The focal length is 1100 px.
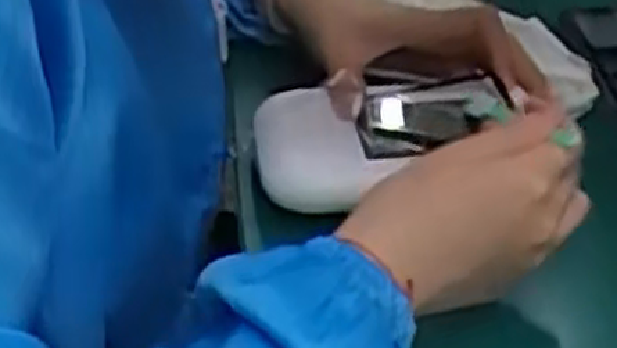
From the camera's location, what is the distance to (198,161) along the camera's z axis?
55.5 cm

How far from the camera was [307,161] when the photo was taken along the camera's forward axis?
0.562 m

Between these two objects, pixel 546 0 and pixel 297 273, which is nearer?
pixel 297 273

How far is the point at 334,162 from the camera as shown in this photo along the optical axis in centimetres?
55.8

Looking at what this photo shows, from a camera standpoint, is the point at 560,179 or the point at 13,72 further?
the point at 560,179

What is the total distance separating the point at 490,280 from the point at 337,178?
11.5 cm

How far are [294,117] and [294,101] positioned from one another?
0.064 feet

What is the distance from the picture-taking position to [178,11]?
527 millimetres

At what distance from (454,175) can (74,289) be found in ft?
0.562

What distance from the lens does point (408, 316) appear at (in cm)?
44.4

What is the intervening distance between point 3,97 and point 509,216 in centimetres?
22.6

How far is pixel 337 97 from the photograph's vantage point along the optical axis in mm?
607

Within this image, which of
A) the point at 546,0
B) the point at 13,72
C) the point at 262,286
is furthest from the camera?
the point at 546,0

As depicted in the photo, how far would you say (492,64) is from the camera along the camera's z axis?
0.622 meters

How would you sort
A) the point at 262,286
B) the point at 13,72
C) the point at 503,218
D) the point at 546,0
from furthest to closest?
the point at 546,0, the point at 503,218, the point at 262,286, the point at 13,72

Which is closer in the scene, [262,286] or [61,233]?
[262,286]

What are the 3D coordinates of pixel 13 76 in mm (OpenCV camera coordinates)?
(-81, -27, 302)

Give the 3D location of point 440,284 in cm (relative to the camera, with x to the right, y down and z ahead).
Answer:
(5.5, 4.6, 46.1)

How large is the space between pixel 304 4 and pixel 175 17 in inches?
8.59

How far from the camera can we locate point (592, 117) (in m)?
0.650

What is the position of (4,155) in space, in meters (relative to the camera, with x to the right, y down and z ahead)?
(-0.086, -0.005, 0.313)

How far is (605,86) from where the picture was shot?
67.6 centimetres
